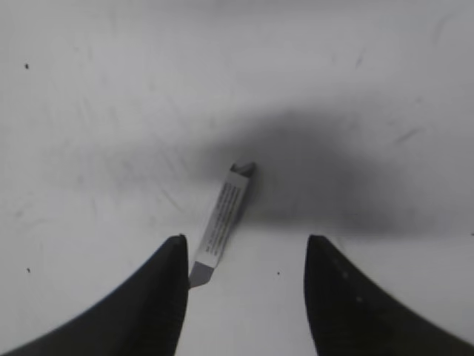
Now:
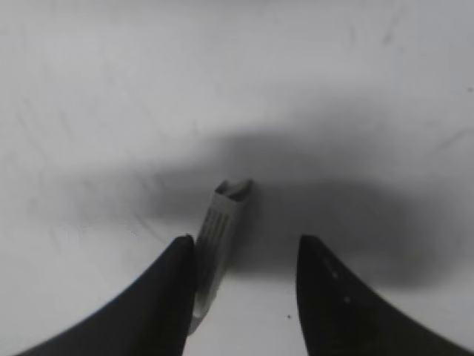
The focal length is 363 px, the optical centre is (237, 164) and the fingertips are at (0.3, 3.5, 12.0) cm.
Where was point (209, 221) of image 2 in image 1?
[225, 193]
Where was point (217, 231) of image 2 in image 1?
[231, 200]
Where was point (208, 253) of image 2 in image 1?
[223, 218]
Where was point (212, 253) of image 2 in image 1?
[226, 218]
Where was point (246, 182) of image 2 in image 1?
[251, 165]
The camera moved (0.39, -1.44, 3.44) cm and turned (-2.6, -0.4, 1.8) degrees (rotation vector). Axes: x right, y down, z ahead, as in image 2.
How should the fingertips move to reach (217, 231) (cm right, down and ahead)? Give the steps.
Match in image 1: (231, 200)
Lens distortion: small
With the camera's turn undone = (231, 200) rotated by (2.6, 0.4, -1.8) degrees = (234, 184)
Parallax in y = 184 - 231 = -47 px
Pixels from centre = 184 - 164 = 20 px
Depth = (focal length × move down - pixels from centre × move ahead) / parallax = (363 × (-1.44) - 20 × 3.44) / (-47) = (-522.72 - 68.8) / (-47) = -591.52 / (-47) = 12.6 cm
Right of the camera = (x - centre x) × depth / focal length = (217 - 237) × 12.6 / 363 = -0.7 cm
Down from the camera = (y - centre y) × depth / focal length = (231 - 164) × 12.6 / 363 = 2.3 cm
From the fingertips = (right, down, depth) - fingertips = (-0.7, 2.3, 12.6) - (0.3, 3.5, 12.0) = (-1.0, -1.2, 0.6) cm
Is that point where the fingertips would close? maybe
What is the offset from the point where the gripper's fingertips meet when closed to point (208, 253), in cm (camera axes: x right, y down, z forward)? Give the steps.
Match in image 1: (223, 218)
Lens distortion: small
With the camera's turn undone = (223, 218) rotated by (2.6, 0.4, -1.8) degrees = (227, 202)
Parallax in y = 202 - 253 = -51 px
Pixels from centre = 202 - 164 = 38 px
Depth = (focal length × move down - pixels from centre × move ahead) / parallax = (363 × (-1.44) - 38 × 3.44) / (-51) = (-522.72 - 130.72) / (-51) = -653.44 / (-51) = 12.8 cm
Right of the camera = (x - centre x) × depth / focal length = (208 - 237) × 12.8 / 363 = -1.0 cm
Down from the camera = (y - centre y) × depth / focal length = (253 - 164) × 12.8 / 363 = 3.1 cm
From the fingertips = (right, down, depth) - fingertips = (-1.0, 3.1, 12.8) - (0.3, 3.5, 12.0) = (-1.3, -0.4, 0.8) cm
Is that point where the fingertips would close? maybe
